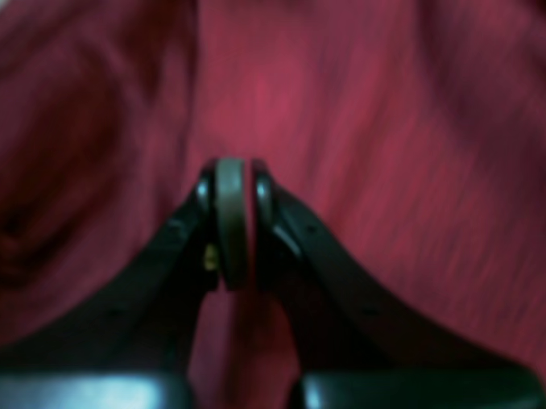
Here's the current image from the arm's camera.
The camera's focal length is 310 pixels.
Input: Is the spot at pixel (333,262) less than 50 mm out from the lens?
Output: Nope
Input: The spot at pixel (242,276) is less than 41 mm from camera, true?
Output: Nope
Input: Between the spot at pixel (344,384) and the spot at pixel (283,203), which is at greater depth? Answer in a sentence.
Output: Of the two, the spot at pixel (344,384) and the spot at pixel (283,203), the farther is the spot at pixel (283,203).
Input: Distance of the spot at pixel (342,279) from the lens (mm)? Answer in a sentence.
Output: Judging by eye, the spot at pixel (342,279) is 66 mm from the camera.
